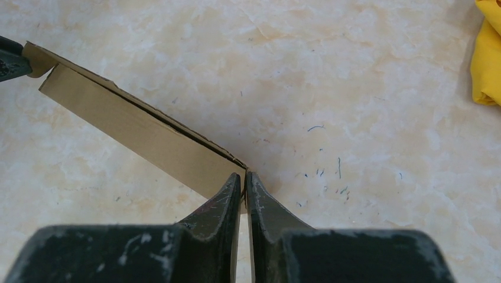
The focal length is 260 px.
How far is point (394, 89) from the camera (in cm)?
30.8
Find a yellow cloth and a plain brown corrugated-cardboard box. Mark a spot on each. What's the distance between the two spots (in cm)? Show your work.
Yellow cloth: at (485, 61), depth ≈ 27.5 cm
Plain brown corrugated-cardboard box: at (178, 150), depth ≈ 18.0 cm
Offset in the image plane ≈ 32.1 cm
Depth offset = 27.5 - 18.0 = 9.5 cm
Distance = √(offset in the image plane² + depth offset²) = √(32.1² + 9.5²) = 33.5 cm
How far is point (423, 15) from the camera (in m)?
0.329
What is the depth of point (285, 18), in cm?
35.5
